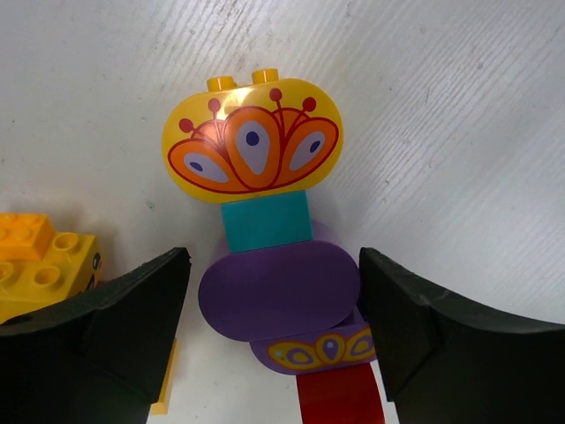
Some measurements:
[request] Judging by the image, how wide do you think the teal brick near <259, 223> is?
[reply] 0.018 m
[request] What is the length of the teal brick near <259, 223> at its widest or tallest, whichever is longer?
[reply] 0.030 m
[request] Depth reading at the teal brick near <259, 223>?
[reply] 0.123 m
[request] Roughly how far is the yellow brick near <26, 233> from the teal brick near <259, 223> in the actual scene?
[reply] 0.085 m
